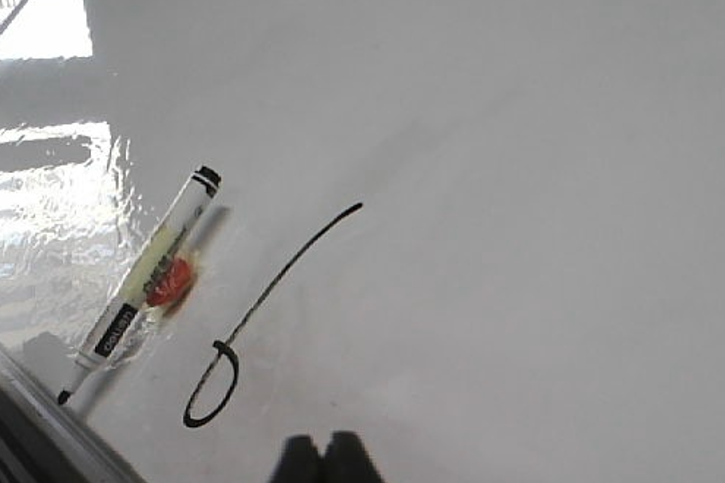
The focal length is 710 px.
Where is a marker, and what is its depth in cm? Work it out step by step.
Pixel: (198, 189)
Edges: (62, 404), (211, 171)
Apparent size = √((211 - 62)² + (404 - 171)²) = 277 px
Physical size ≈ 14.2 cm
Distance from the camera = focal length · physical size / apparent size = 710 · 14.2 / 277 = 36.4 cm
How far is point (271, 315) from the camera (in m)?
0.324
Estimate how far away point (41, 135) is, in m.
0.616
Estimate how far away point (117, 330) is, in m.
0.355
